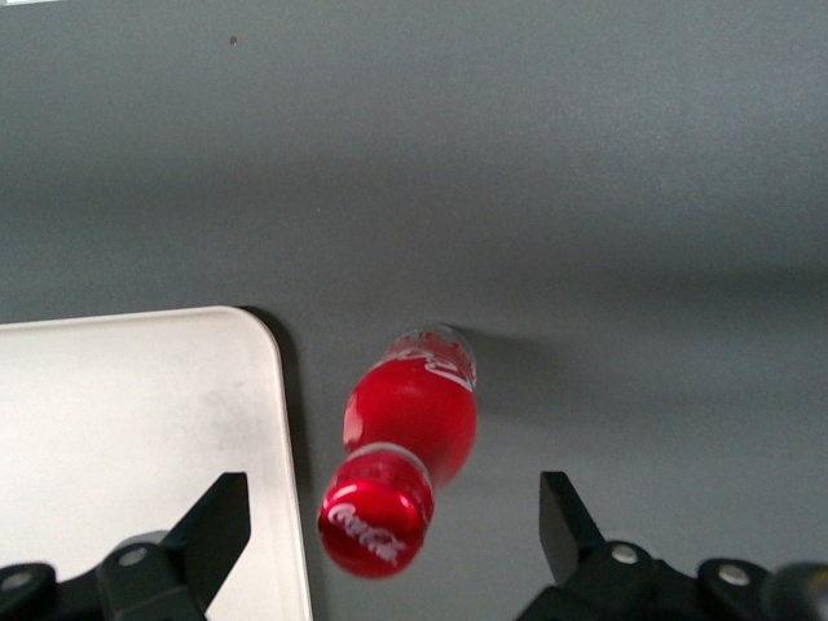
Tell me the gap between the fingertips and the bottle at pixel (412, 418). ~2.1 cm
